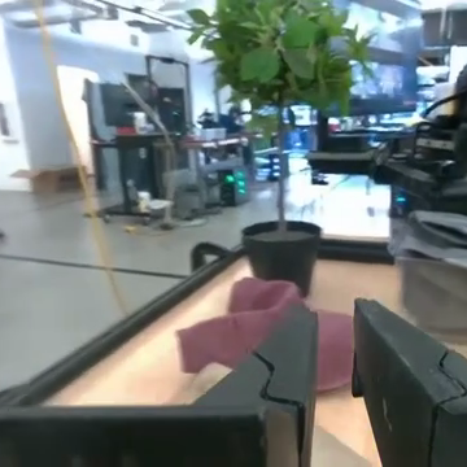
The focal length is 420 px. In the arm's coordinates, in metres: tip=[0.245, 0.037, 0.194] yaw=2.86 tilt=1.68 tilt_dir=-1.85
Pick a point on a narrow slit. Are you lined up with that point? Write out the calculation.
Narrow slit: pixel (335, 370)
Going straight down, the gripper lands: below the picture
Error right in the picture ~ 0.029 m
Error up in the picture ~ 0.268 m
Picture right, in the arm's axes = (cos(yaw), sin(yaw)) = (cos(2.86), sin(2.86)) = (-0.961, 0.278)
Picture up, in the arm's axes = (-sin(yaw), cos(yaw)) = (-0.278, -0.961)
Move = error right * picture right + error up * picture up = 0.029 * (-0.961, 0.278) + 0.268 * (-0.278, -0.961) = (-0.102, -0.249) m
Goal = tip + move = (0.245, 0.037) + (-0.102, -0.249) = (0.143, -0.212) m
Distance to move = sqrt((-0.102)**2 + (-0.249)**2) = 0.269 m
Lined up (within 0.02 m)? 0.269 >= 0.02, so no
